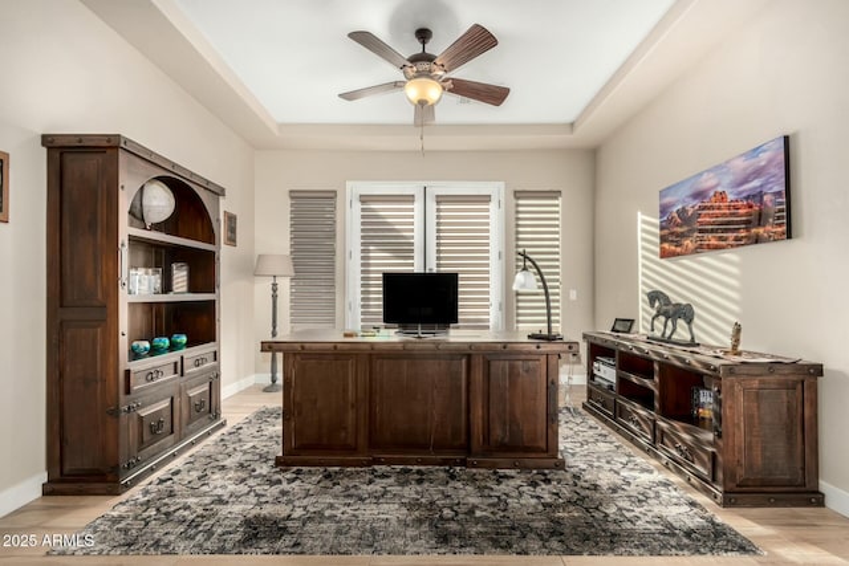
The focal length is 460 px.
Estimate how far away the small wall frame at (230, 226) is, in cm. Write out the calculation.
Endpoints: (230, 211), (230, 246)
Physical span ≈ 39.0 cm
Apparent span = 246 - 211 = 35 px
Depth = focal length · physical span / apparent span = 460 · 39.0 / 35 = 512.6 cm
